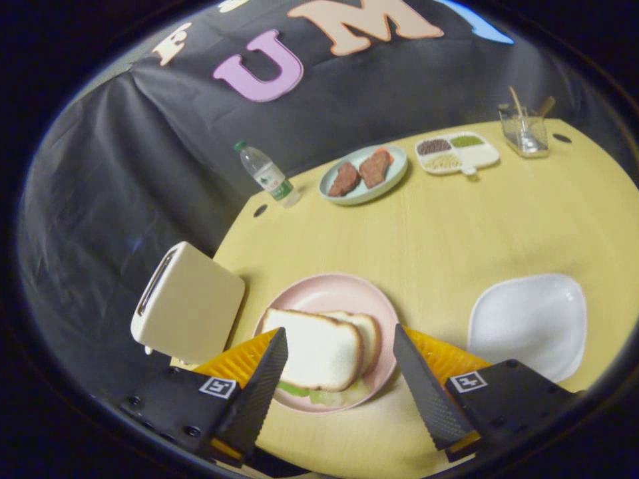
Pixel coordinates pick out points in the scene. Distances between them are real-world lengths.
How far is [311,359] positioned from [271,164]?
19.12 inches

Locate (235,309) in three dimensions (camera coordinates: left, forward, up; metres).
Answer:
(0.164, 0.376, -0.151)

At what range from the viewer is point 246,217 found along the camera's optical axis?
27.45 inches

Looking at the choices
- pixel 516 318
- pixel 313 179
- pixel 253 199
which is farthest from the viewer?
pixel 253 199

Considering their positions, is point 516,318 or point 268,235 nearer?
point 516,318

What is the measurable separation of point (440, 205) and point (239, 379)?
0.35 metres

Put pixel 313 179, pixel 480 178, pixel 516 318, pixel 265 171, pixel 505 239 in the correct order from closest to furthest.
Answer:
pixel 516 318
pixel 505 239
pixel 480 178
pixel 265 171
pixel 313 179

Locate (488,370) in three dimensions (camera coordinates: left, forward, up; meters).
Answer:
(-0.071, 0.055, -0.065)

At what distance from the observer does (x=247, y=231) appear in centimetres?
61.6

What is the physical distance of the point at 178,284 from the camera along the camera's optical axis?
0.969ft

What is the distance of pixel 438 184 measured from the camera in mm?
335

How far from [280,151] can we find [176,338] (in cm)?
72.7

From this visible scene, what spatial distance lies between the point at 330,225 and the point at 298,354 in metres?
0.28

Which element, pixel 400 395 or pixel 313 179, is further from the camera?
pixel 313 179

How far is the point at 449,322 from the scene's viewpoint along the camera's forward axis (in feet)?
0.61

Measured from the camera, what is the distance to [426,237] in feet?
0.93

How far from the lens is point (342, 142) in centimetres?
66.9

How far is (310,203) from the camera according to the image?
524 mm

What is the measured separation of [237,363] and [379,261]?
251 mm

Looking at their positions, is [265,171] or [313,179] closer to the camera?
[265,171]

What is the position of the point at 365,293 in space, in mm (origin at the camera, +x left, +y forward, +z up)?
(-56, 256, -75)

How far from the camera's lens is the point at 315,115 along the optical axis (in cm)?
60.2

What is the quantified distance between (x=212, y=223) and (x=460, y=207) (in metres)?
0.89
